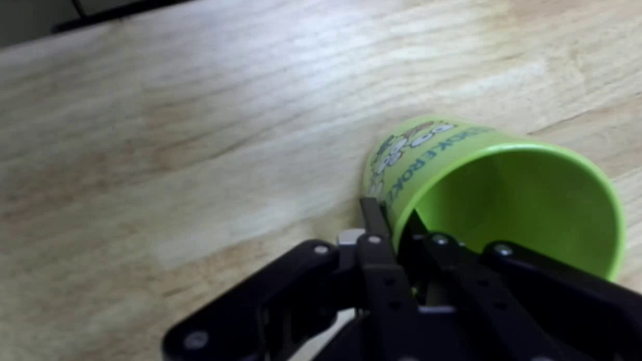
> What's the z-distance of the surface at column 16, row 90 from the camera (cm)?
That's 20.0 cm.
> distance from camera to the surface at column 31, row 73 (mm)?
It's about 202 mm away.
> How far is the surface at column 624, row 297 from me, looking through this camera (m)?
Approximately 0.099 m.
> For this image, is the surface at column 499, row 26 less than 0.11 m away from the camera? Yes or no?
No.
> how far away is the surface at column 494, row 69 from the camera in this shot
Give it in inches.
I'd say 10.1 in.
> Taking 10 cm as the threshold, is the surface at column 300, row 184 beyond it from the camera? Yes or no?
Yes.
